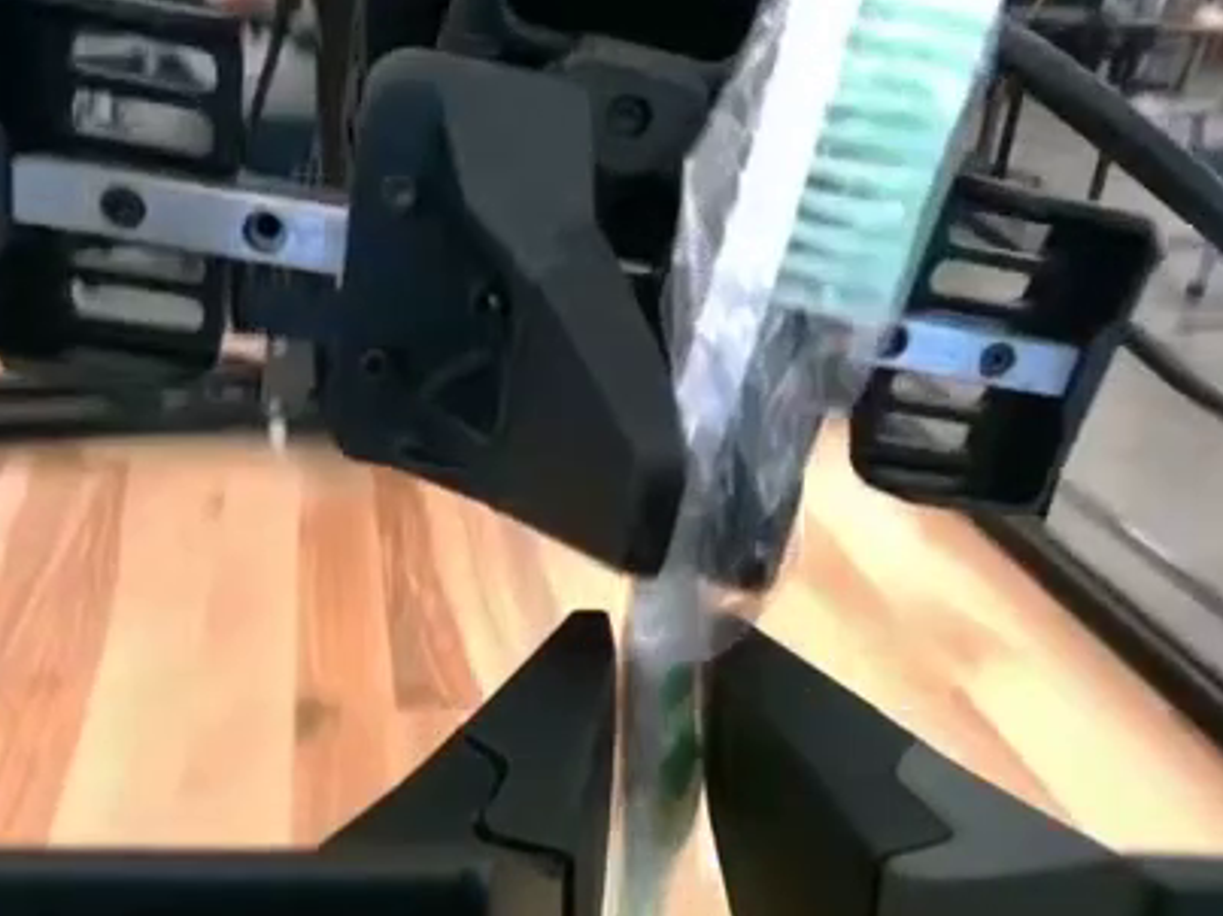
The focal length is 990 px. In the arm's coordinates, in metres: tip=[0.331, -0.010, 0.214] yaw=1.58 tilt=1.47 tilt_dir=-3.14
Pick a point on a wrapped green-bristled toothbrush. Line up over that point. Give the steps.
Wrapped green-bristled toothbrush: pixel (836, 159)
Where the gripper would land: (657, 652)
Offset right in the picture ~ 0.012 m
Offset up in the picture ~ 0.002 m
Picture right, in the arm's axes = (cos(yaw), sin(yaw)) = (cos(1.58), sin(1.58)) = (-0.009, 1.000)
Picture up, in the arm's axes = (-sin(yaw), cos(yaw)) = (-1.000, -0.009)
Move = offset right * picture right + offset up * picture up = 0.012 * (-0.009, 1.000) + 0.002 * (-1.000, -0.009) = (-0.002, 0.012) m
Target = tip + move = (0.331, -0.010) + (-0.002, 0.012) = (0.329, 0.002) m
Distance to move = sqrt((-0.002)**2 + 0.012**2) = 0.012 m
Lined up before the move (within 0.02 m)? 0.012 < 0.02, so yes
